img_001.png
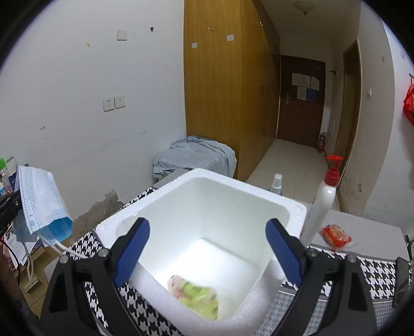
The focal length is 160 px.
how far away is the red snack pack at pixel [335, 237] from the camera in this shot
10.0 inches

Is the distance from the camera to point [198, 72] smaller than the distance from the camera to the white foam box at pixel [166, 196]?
no

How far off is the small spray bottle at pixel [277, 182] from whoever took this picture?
11.5 inches

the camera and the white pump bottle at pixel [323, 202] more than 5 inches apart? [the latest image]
yes

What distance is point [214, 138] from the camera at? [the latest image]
58.0 inches

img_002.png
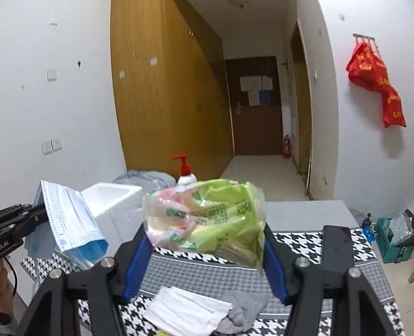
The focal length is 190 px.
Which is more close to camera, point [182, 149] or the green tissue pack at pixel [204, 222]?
the green tissue pack at pixel [204, 222]

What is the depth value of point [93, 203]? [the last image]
16.6 inches

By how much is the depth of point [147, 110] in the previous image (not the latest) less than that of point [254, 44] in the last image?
83.2 inches

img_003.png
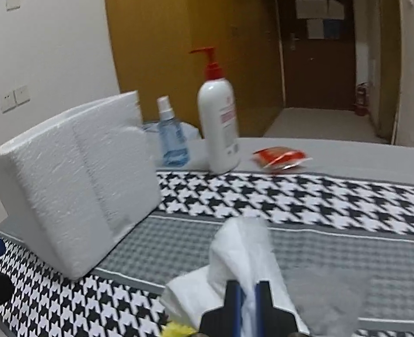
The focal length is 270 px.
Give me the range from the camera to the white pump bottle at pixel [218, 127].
15.5 inches

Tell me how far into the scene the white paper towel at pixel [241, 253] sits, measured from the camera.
5.0 inches

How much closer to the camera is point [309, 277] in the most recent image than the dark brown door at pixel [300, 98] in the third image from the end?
101.1 inches

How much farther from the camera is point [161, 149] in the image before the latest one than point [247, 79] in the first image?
17.4 inches

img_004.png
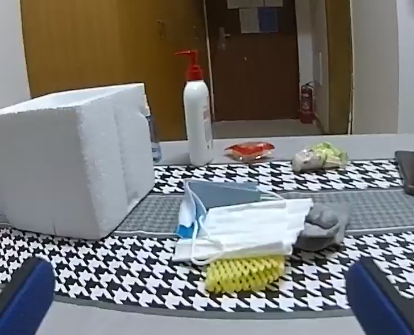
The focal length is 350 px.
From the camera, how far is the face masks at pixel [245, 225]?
13.4 inches

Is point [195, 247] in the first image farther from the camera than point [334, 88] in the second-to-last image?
no

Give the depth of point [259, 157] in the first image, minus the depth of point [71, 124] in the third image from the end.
43.9 inches

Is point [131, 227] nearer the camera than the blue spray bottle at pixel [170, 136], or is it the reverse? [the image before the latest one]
point [131, 227]

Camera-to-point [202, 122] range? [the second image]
87.5 inches

